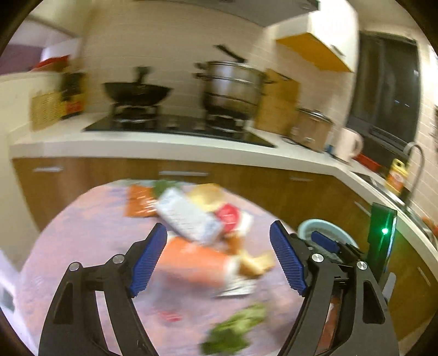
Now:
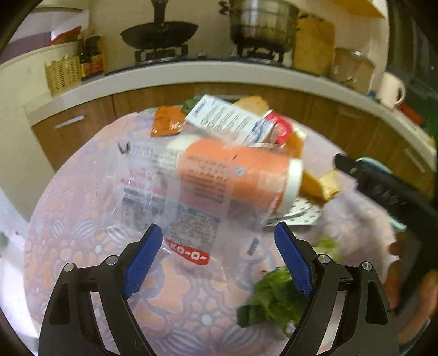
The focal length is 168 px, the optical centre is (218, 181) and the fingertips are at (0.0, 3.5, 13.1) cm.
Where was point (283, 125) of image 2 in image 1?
[232, 215]
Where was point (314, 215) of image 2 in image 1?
[250, 287]
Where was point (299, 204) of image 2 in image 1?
[238, 281]
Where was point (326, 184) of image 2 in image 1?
[262, 262]
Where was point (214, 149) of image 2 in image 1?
[177, 243]
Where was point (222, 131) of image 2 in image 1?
[183, 223]
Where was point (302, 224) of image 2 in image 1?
[239, 294]
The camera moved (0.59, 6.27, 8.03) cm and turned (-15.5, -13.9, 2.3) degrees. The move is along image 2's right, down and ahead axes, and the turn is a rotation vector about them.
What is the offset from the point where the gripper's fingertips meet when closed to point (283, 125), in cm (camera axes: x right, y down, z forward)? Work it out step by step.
In image 1: (232, 215)
Lens distortion: too large to triangulate
Depth by eye ≈ 24.2 cm
Right of the camera ≈ 10.2 cm
Down from the camera ≈ -8.8 cm
Offset = (right, down, depth) - fingertips = (10.2, -8.8, 24.2) - (0.0, 3.5, 13.1) = (10.2, -12.3, 11.1) cm
Between the fingers? no
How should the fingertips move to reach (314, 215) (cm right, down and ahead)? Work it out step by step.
In image 1: (250, 287)
Lens distortion: too large to triangulate
Depth by eye ≈ 15.5 cm
Right of the camera ≈ 10.2 cm
Down from the camera ≈ 3.6 cm
Offset = (right, down, depth) - fingertips = (10.2, 3.6, 15.5) - (0.0, 3.5, 13.1) = (10.2, 0.1, 2.4) cm
Between the fingers? no
